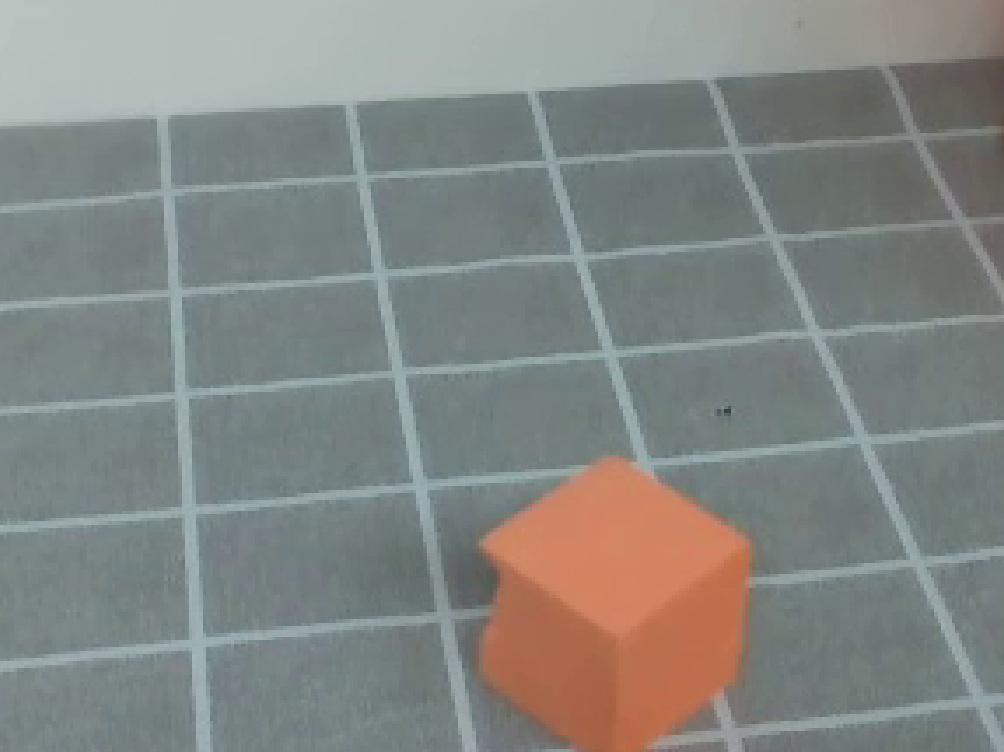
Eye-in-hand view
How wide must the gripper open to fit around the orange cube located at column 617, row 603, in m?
0.055m.

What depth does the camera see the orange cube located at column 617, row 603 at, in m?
0.376m.

